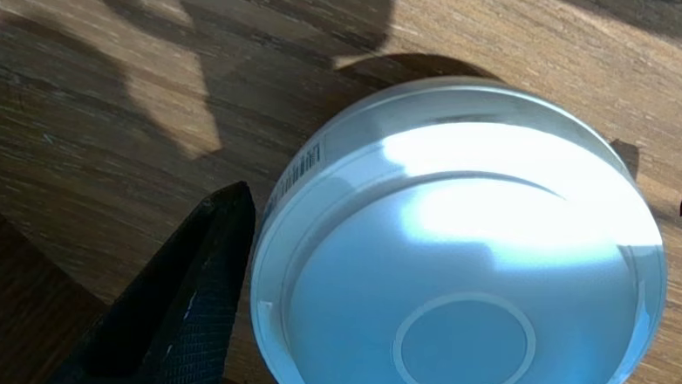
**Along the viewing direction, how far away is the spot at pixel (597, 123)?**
13.9 cm

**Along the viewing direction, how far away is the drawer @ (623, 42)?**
13.0 cm

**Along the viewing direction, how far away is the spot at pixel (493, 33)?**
13.2 cm

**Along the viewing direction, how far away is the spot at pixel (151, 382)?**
7.2 cm

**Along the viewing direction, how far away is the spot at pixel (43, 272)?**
16.5 cm

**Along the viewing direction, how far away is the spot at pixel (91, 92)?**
14.6 cm

